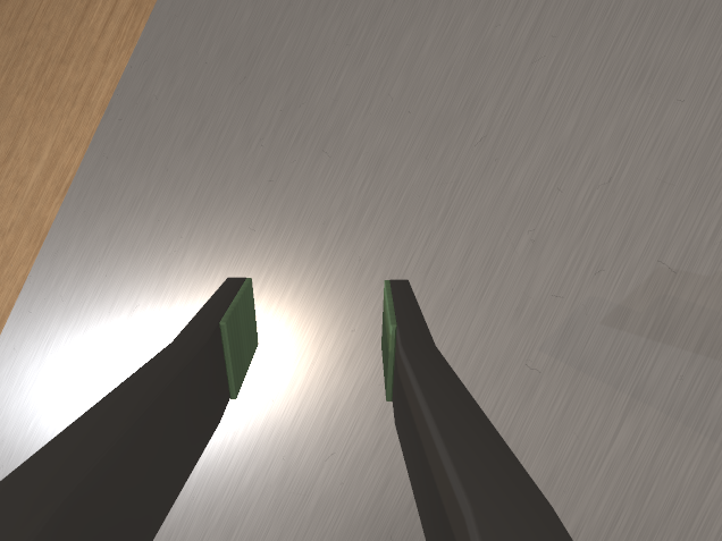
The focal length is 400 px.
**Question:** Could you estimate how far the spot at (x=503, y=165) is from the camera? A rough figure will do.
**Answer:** ~17 cm

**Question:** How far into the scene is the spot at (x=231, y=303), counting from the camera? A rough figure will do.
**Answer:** ~9 cm

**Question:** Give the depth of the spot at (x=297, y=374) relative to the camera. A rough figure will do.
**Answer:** ~19 cm

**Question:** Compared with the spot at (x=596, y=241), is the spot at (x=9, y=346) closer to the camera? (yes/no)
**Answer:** no

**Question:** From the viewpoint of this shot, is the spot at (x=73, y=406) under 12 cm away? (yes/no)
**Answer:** no

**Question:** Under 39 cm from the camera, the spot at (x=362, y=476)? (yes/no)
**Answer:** yes

